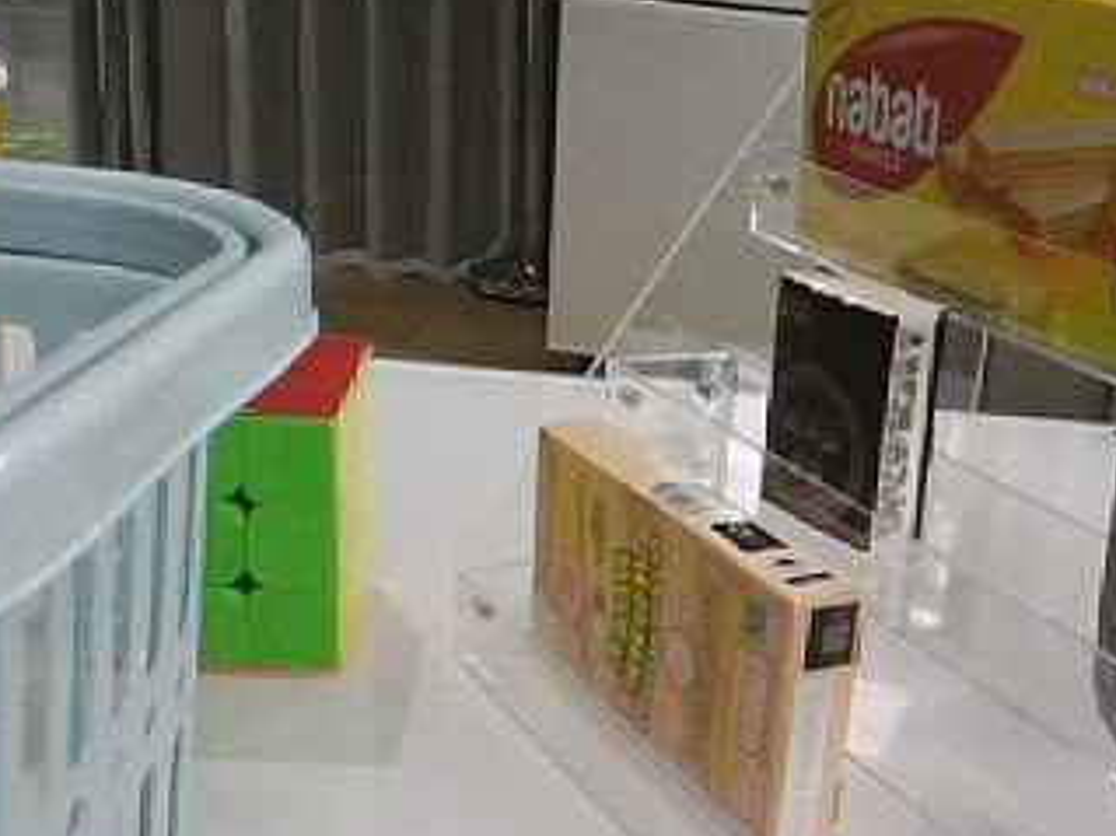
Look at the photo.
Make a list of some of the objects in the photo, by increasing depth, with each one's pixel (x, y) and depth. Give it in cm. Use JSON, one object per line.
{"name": "black and white box", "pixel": [848, 421], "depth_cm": 50.5}
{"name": "rubik's cube", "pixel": [292, 522], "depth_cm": 54.9}

